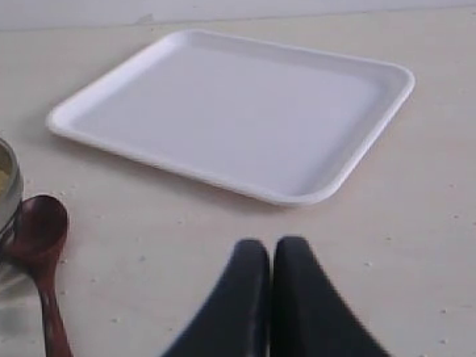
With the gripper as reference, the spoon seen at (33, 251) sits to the left.
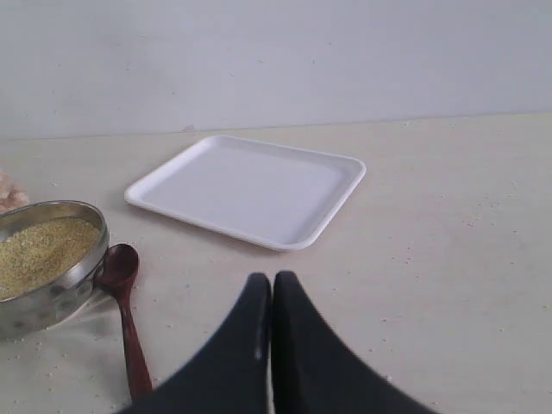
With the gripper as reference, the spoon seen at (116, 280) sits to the left.
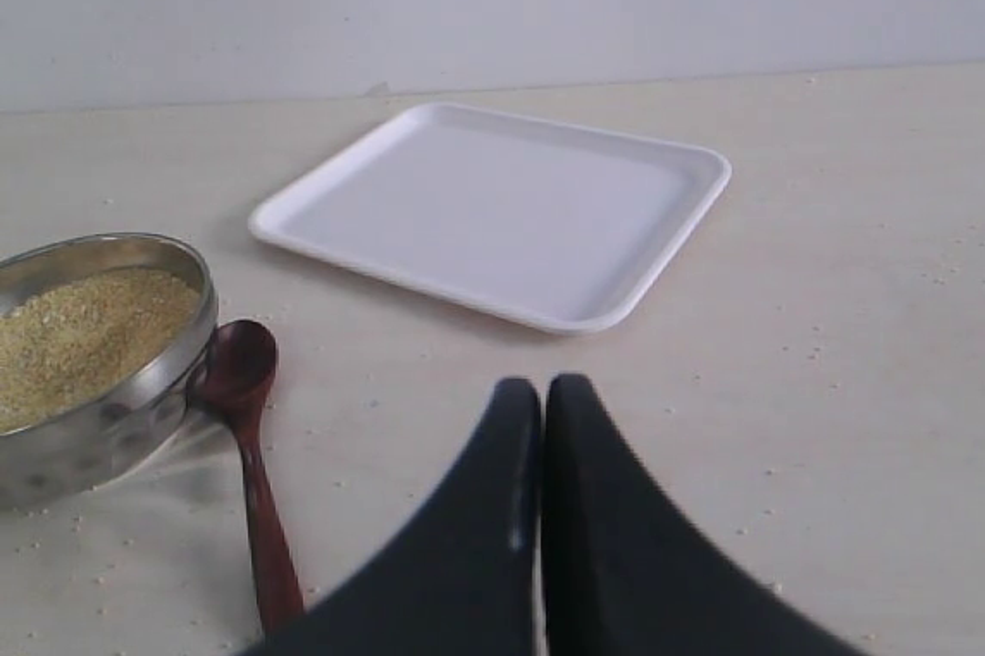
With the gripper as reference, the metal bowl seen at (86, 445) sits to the left.
